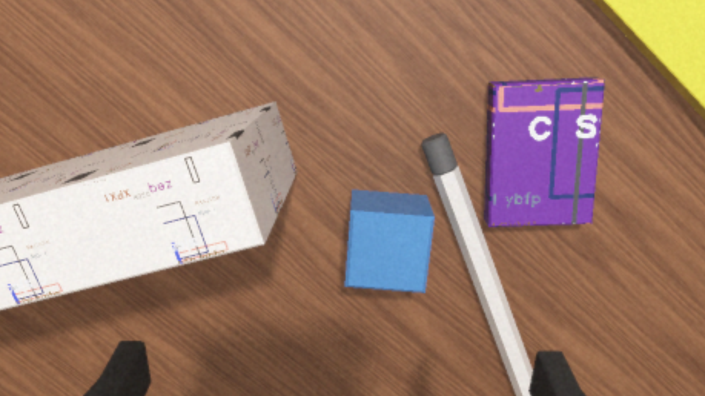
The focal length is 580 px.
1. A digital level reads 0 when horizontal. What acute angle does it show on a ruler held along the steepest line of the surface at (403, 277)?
0 degrees
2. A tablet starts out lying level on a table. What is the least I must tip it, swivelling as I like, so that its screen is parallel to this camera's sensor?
17 degrees
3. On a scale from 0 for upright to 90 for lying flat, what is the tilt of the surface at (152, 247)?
90 degrees
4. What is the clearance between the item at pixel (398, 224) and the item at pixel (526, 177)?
2.4 cm
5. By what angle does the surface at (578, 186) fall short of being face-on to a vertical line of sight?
0 degrees
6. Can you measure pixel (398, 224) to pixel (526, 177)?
5.6 cm
